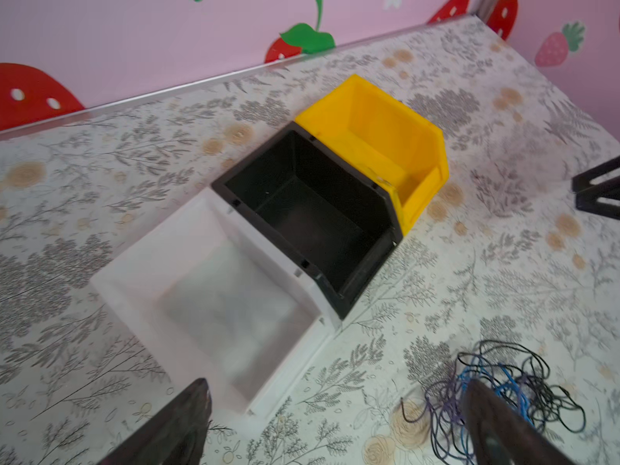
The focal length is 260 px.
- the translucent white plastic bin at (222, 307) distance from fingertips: 233mm
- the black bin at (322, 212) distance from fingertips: 272mm
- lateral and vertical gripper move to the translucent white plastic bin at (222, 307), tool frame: 126mm to the left and 100mm down
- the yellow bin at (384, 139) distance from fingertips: 356mm
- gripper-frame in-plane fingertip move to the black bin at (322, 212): 18mm to the left and 34mm down
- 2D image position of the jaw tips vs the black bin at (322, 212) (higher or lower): lower
